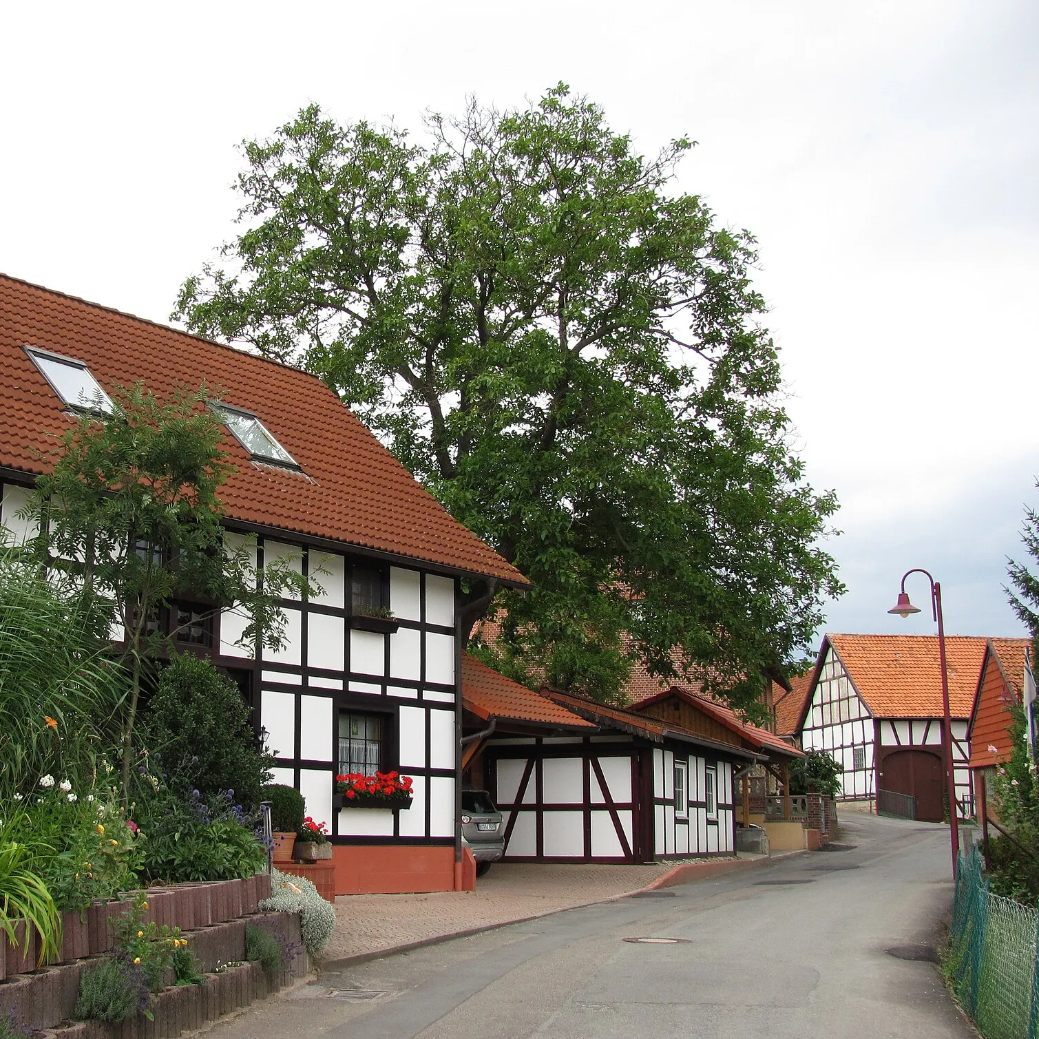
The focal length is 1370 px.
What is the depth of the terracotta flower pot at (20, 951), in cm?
753.9
